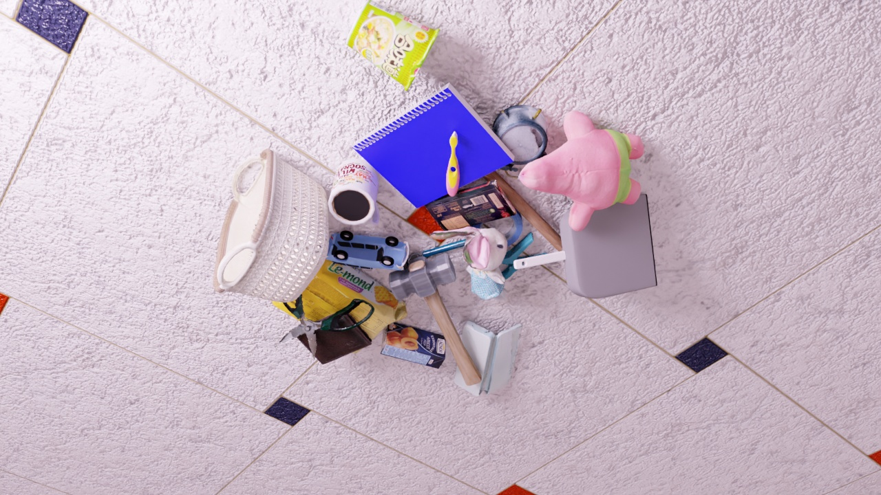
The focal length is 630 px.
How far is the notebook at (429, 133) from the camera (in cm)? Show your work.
Endpoints: (389, 183), (483, 120)
Real size ≈ 18.0 cm
Size in the image = √((483 - 389)² + (183 - 120)²) = 113 px
Depth = focal length × real size / size in the image = 630 × 18.0 / 113 = 100.4 cm
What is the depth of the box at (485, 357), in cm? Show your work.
Endpoints: (483, 327), (473, 395)
Real size ≈ 14.6 cm
Size in the image = √((483 - 473)² + (395 - 327)²) = 69 px
Depth = focal length × real size / size in the image = 630 × 14.6 / 69 = 133.3 cm
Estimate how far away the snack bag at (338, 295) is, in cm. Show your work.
Endpoints: (307, 286), (405, 316)
Real size ≈ 19.8 cm
Size in the image = √((405 - 307)² + (316 - 286)²) = 102 px
Depth = focal length × real size / size in the image = 630 × 19.8 / 102 = 122.3 cm
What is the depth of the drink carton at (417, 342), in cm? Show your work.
Endpoints: (383, 337), (445, 352)
Real size ≈ 13.1 cm
Size in the image = √((445 - 383)² + (352 - 337)²) = 64 px
Depth = focal length × real size / size in the image = 630 × 13.1 / 64 = 129.0 cm
